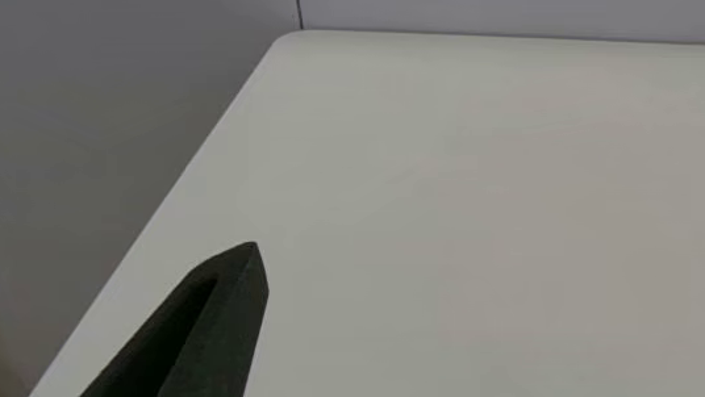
- What is the distance between the camera and point (503,184) (centimeters)?
= 53
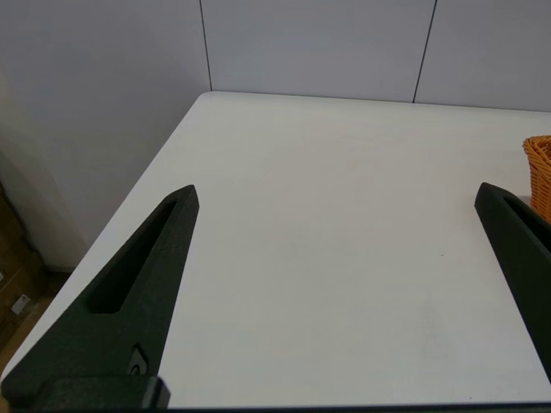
- What is the distance between the camera and point (179,81) (centimeters)?
= 70
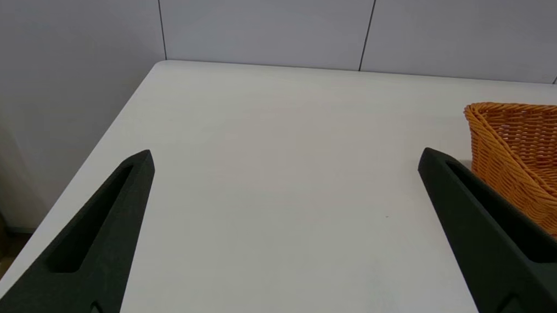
- What is the distance between the camera and point (328,66) (centimeters)?
= 72
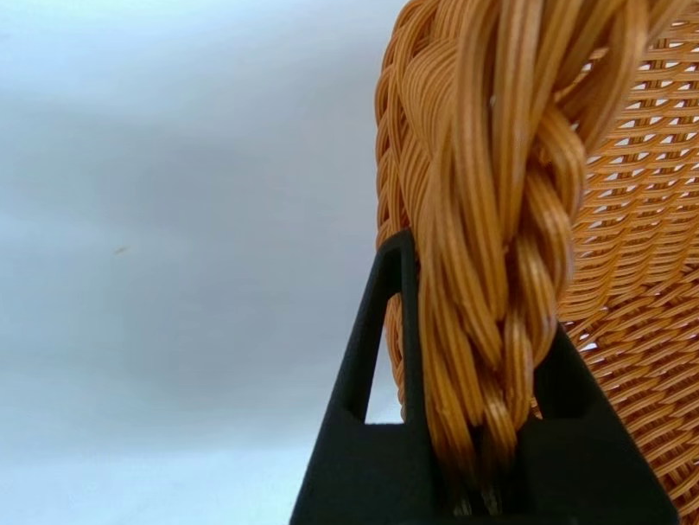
- What is the distance between the camera and point (157,492) (centimeters)?
= 28
